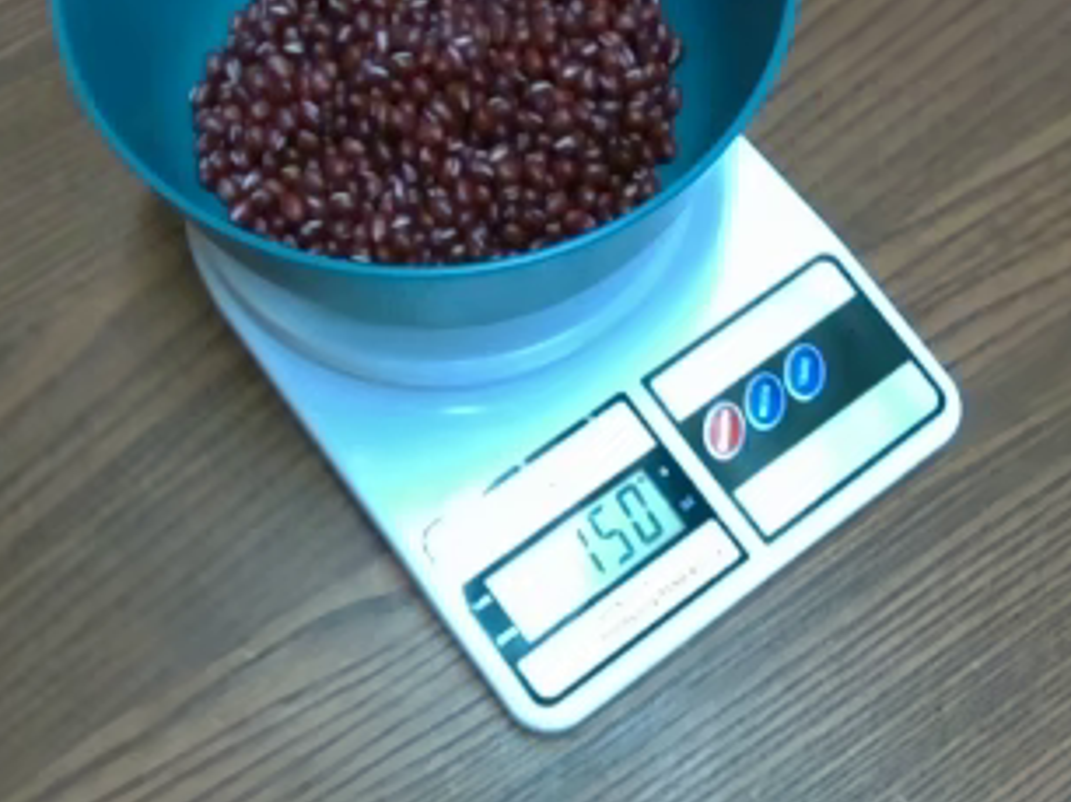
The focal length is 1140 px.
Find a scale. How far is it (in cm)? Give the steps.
Location: (600, 453)
Opposite edges: (359, 500), (789, 187)
Size in the image = √((789 − 359)² + (500 − 187)²) = 532 px
True size ≈ 15.1 cm
Depth = focal length × true size ÷ size in the image = 1140 × 15.1 ÷ 532 = 32.4 cm
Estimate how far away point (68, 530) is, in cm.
31.5
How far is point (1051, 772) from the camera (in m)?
0.30
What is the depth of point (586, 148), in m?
0.30
